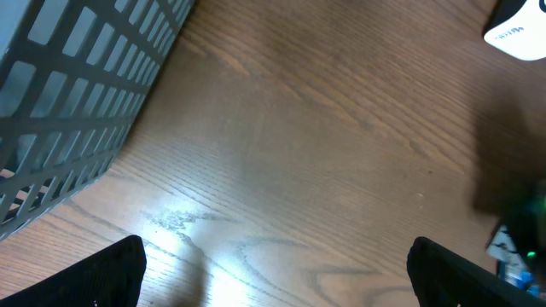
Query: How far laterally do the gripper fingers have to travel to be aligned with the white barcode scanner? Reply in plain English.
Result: Roughly 30.7 centimetres to the right for the white barcode scanner.
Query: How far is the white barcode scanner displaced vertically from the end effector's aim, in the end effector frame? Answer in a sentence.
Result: Move 6.4 centimetres up.
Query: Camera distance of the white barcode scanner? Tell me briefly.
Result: 34.9 centimetres from the camera.
